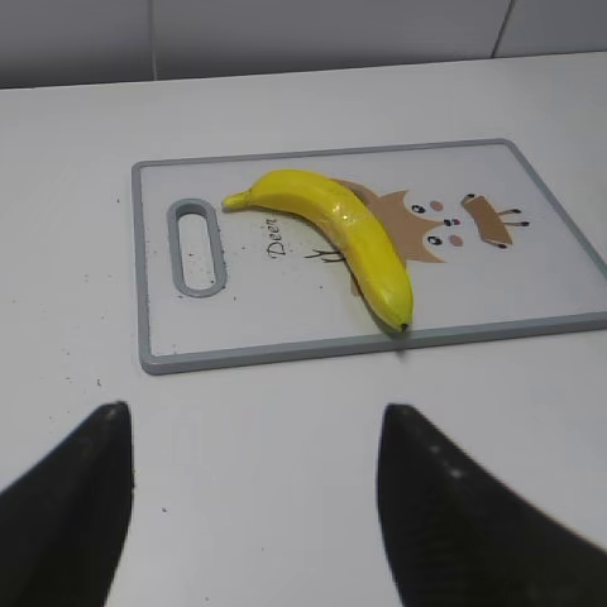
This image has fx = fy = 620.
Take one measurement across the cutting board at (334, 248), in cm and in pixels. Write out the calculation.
Physical size ≈ 35.2 cm
Edge pixels: (137, 269), (572, 224)
Apparent size = √((572 − 137)² + (269 − 224)²) = 437 px
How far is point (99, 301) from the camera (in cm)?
44.3
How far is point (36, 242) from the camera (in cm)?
48.1
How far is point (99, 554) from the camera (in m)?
0.097
